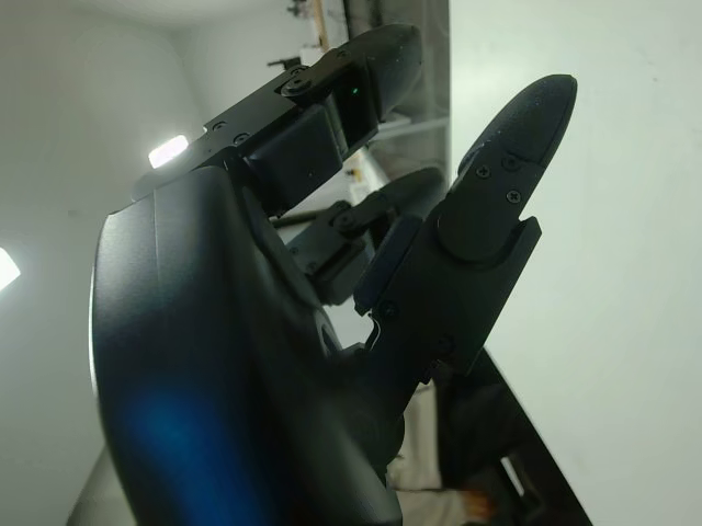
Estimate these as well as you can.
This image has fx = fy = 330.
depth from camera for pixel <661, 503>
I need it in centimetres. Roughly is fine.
About 30 centimetres from the camera.

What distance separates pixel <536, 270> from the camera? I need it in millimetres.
439 millimetres, roughly.

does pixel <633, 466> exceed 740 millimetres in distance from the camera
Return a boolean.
False

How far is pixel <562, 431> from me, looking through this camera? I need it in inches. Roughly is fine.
Roughly 18 inches.

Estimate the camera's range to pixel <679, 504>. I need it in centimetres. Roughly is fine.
I'd estimate 28 centimetres.

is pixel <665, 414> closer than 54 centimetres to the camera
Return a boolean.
True

